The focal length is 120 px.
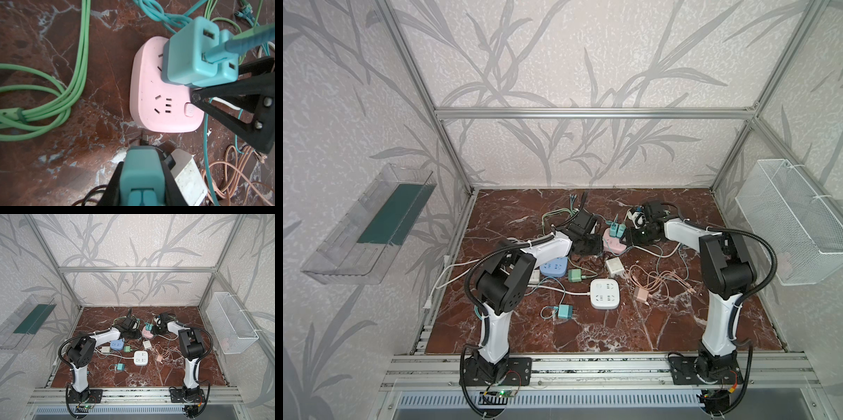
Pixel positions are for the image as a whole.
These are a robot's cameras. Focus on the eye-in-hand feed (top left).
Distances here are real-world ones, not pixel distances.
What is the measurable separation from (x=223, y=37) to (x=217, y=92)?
0.048 meters

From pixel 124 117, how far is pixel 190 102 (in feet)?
0.272

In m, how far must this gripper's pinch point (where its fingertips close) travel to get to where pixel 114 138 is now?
0.051

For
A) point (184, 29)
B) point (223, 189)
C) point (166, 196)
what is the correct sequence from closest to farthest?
point (166, 196)
point (184, 29)
point (223, 189)

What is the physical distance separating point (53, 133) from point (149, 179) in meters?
0.098

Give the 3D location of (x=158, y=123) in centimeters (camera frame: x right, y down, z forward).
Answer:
(2.2, 2.0, 12.1)

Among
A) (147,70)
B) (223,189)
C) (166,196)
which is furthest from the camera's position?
(223,189)

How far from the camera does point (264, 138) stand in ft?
0.307

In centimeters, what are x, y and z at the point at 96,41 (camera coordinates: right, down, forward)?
(-4.4, -6.2, 12.7)

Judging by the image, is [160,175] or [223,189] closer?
[160,175]

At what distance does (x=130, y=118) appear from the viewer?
0.462 ft

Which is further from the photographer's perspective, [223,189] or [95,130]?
[223,189]

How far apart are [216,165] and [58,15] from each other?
300 mm

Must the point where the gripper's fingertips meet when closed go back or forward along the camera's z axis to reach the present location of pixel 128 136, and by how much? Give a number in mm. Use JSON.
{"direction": "forward", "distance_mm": 45}

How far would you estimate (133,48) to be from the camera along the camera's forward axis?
0.468 ft

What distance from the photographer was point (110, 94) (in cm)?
13.2

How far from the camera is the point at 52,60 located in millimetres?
112

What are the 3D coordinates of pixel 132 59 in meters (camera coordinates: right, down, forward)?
(-0.006, -0.050, 0.142)

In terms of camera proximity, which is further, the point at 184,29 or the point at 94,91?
the point at 94,91

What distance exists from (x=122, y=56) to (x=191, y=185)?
16.7 centimetres

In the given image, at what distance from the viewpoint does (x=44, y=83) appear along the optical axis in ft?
0.360

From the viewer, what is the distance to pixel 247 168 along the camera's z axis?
24.7 centimetres

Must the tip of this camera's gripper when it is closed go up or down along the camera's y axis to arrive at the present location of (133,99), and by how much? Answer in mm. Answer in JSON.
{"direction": "up", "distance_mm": 54}

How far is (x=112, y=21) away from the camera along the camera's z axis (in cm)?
13.4

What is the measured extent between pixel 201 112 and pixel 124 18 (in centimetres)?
14.4

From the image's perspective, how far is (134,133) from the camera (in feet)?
0.469

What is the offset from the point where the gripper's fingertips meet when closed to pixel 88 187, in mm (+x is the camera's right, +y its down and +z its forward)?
(-55, 32, 29)
